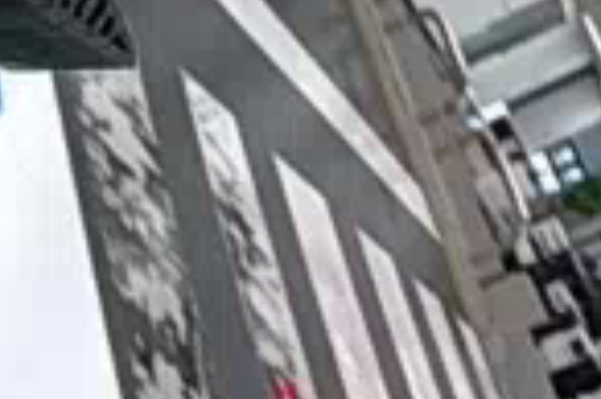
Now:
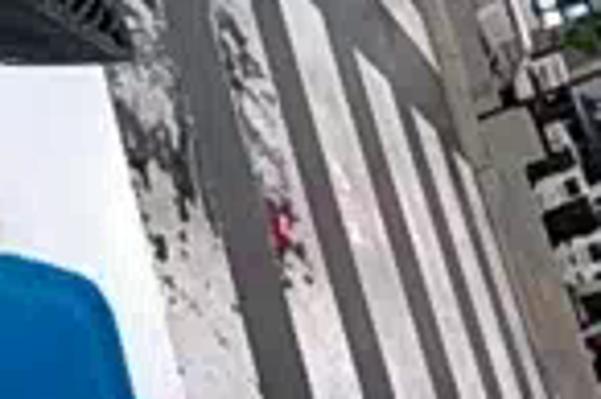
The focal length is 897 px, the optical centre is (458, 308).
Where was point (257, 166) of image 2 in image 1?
[262, 351]
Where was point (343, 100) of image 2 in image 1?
[346, 277]
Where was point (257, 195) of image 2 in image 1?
[262, 380]
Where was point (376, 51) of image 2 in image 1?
[377, 227]
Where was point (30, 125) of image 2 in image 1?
[32, 398]
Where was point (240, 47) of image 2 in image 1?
[247, 238]
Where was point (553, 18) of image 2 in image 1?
[550, 183]
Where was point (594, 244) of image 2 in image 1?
out of view
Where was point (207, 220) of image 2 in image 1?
out of view
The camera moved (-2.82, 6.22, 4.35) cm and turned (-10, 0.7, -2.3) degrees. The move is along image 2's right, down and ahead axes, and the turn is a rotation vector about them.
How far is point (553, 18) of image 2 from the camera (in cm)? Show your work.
Same point in image 1: (550, 183)
Lens distortion: small
Corrected for the turn = (550, 183) rotated by (10, -0.7, 2.3) degrees = (551, 22)
Parallax in y = 22 - 18 = 4 px, too small to triangulate
Estimated depth ~ 793.0 cm
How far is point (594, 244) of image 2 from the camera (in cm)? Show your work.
Same point in image 1: out of view, so can't triangulate
Estimated depth ~ 805.7 cm
